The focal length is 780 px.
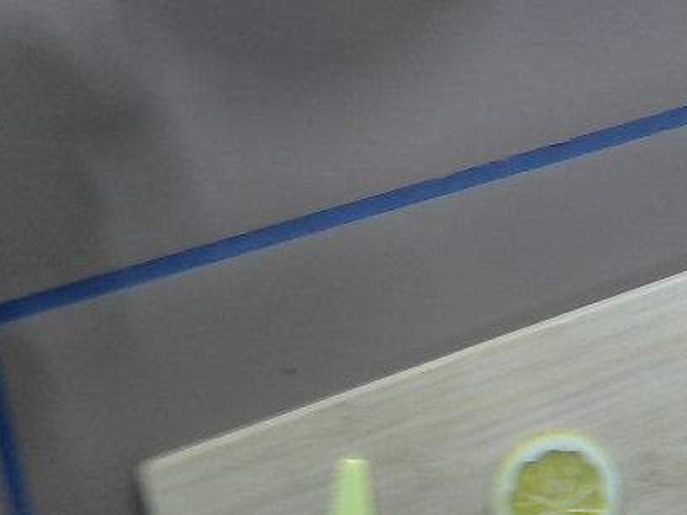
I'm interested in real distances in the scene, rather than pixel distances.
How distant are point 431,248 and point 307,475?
12.5cm

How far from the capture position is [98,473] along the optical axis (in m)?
0.38

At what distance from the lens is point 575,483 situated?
0.37 m

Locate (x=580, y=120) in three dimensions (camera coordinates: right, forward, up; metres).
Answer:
(0.122, 0.398, 0.071)

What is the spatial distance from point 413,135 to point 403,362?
0.11 m

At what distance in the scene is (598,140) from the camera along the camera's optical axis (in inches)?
15.67

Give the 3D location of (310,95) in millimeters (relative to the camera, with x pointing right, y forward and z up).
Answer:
(-17, 395, 82)

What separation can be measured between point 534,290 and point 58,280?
23.4 centimetres

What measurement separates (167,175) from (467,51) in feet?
0.54

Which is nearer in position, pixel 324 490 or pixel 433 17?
pixel 324 490

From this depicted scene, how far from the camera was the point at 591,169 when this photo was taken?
1.303 feet

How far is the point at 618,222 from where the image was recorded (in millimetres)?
395

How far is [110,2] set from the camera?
1.292 feet

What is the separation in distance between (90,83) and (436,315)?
0.680ft

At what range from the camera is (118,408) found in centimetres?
38.1

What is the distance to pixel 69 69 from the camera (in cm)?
39.1

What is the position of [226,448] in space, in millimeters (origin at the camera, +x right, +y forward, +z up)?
(-54, 369, -89)

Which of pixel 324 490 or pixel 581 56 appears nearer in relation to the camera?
pixel 324 490

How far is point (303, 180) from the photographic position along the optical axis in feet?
1.29

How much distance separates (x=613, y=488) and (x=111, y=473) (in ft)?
0.78
